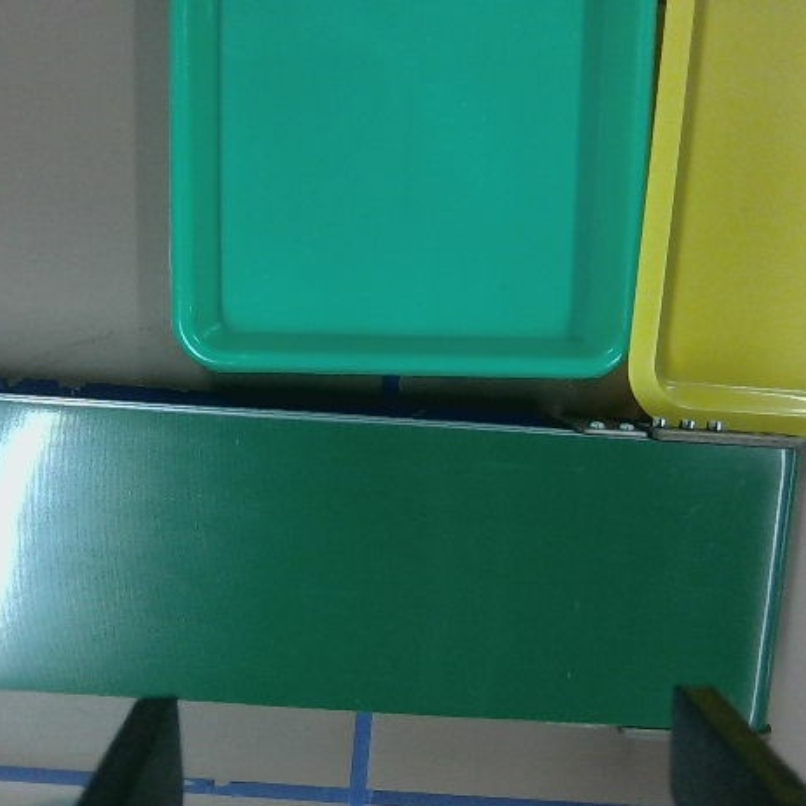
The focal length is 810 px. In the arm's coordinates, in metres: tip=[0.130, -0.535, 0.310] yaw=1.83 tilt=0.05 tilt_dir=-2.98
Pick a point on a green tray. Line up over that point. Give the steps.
Green tray: at (409, 178)
Spot straight below the gripper: (383, 505)
Error right in the image: about 0.021 m
Error up in the image: about 0.174 m
Image right, in the arm's axes = (cos(yaw), sin(yaw)) = (cos(1.83), sin(1.83)) = (-0.256, 0.967)
Image up, in the arm's axes = (-sin(yaw), cos(yaw)) = (-0.967, -0.256)
Move = error right * image right + error up * image up = 0.021 * (-0.256, 0.967) + 0.174 * (-0.967, -0.256) = (-0.174, -0.024) m
Target = tip + move = (0.130, -0.535) + (-0.174, -0.024) = (-0.044, -0.559) m
Length of the move = sqrt((-0.174)^2 + (-0.024)^2) = 0.176 m
Lined up to begin with (within 0.02 m)? 0.176 >= 0.02, so no
